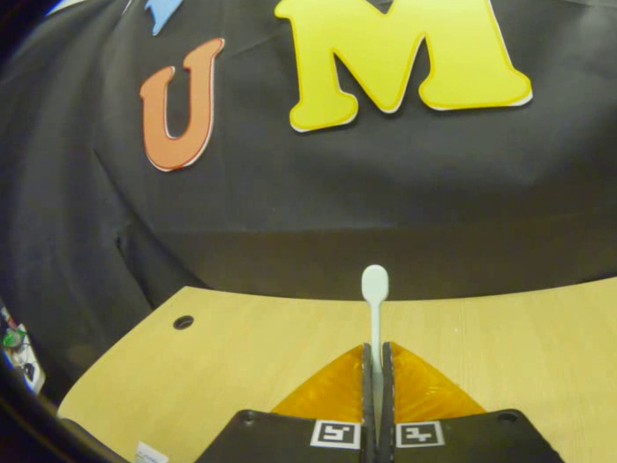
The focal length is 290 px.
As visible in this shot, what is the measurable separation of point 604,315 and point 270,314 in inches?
23.33

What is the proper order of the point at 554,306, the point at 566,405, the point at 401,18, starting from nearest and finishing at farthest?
the point at 566,405 → the point at 401,18 → the point at 554,306

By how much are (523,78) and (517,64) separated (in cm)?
2.3

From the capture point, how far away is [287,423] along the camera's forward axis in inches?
2.69

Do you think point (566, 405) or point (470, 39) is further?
point (470, 39)

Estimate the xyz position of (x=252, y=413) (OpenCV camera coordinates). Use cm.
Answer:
(-2.3, 6.6, 7.3)

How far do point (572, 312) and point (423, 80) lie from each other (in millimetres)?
456

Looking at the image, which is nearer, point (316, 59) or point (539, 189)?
point (539, 189)

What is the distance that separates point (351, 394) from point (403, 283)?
38.6 centimetres

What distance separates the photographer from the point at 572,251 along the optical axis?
0.961ft

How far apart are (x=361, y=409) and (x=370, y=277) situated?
8.9 cm

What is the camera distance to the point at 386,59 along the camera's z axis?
1.003 feet

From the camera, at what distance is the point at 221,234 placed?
22.38 inches

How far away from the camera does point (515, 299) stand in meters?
0.36

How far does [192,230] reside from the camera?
60.6 centimetres

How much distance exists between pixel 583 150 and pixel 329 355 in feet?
1.62

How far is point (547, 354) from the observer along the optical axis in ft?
0.78

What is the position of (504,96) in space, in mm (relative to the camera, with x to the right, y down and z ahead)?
(233, -196, 252)

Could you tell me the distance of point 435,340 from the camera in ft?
1.16

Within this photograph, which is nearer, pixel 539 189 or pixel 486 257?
pixel 539 189

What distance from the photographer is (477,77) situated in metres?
0.26

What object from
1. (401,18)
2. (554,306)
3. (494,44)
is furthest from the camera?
(554,306)

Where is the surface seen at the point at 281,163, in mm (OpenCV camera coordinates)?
(-48, -123, 444)
